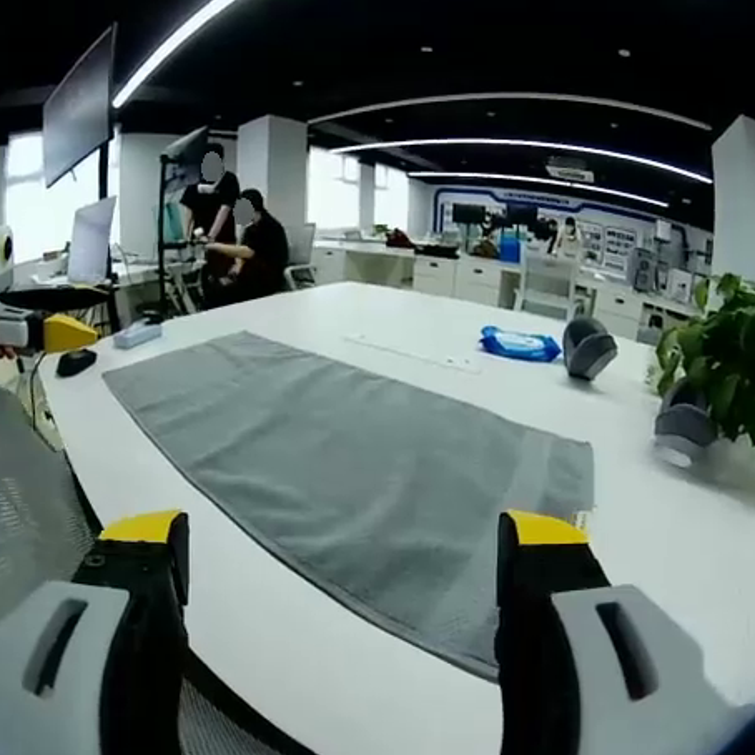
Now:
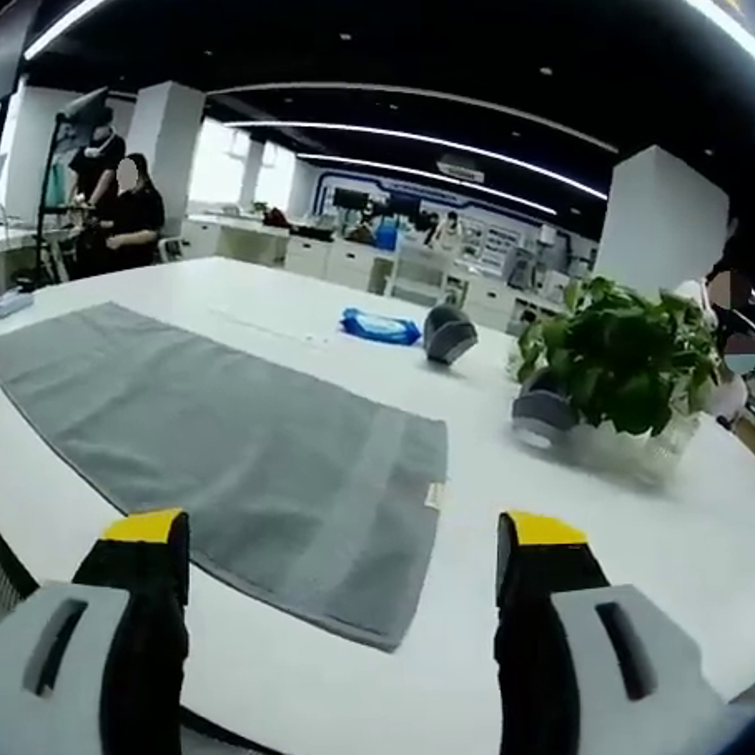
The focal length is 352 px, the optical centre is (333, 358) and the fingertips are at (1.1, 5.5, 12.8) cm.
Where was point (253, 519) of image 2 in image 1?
[399, 553]
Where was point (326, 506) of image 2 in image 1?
[474, 538]
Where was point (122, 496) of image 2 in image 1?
[261, 528]
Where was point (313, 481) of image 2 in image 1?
[461, 511]
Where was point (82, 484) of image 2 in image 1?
[219, 516]
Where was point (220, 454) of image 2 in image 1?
[365, 484]
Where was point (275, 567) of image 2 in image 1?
[419, 604]
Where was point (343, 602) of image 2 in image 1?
[484, 641]
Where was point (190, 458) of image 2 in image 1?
[334, 488]
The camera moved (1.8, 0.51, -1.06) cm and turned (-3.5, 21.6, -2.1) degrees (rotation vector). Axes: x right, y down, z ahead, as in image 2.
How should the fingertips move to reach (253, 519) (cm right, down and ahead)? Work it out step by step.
In image 1: (399, 553)
Lens distortion: too large to triangulate
Depth: about 26.5 cm
Right of the camera: about -6.6 cm
Down from the camera: about 13.4 cm
Offset = (right, down, depth) - fingertips = (-6.6, 13.4, 26.5) - (1.1, 5.5, 12.8) = (-7.7, 7.9, 13.7) cm
Would closing now pinch that exact spot? no
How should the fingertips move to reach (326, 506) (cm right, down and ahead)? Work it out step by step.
In image 1: (474, 538)
Lens distortion: too large to triangulate
Depth: about 29.6 cm
Right of the camera: about -0.6 cm
Down from the camera: about 13.3 cm
Offset = (right, down, depth) - fingertips = (-0.6, 13.3, 29.6) - (1.1, 5.5, 12.8) = (-1.7, 7.8, 16.8) cm
Would closing now pinch that exact spot? no
